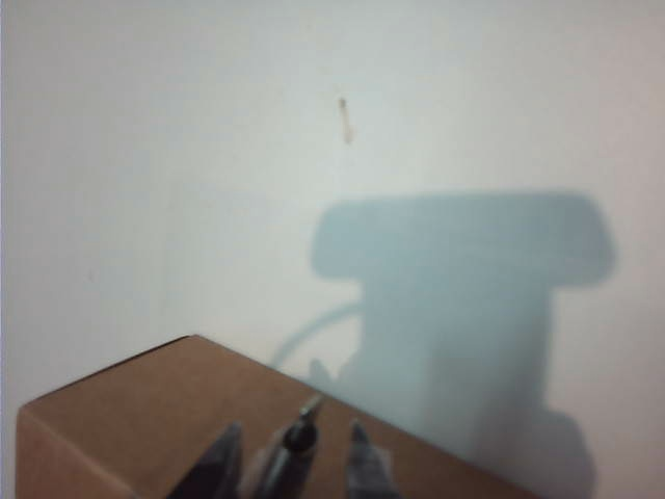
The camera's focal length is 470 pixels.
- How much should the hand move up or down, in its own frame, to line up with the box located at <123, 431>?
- The up/down offset of the box located at <123, 431> from the tool axis, in the gripper's own frame, is 0.8 inches down.
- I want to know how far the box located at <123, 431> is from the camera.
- The depth of the box located at <123, 431> is 4.8 inches.
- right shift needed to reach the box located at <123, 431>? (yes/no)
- no
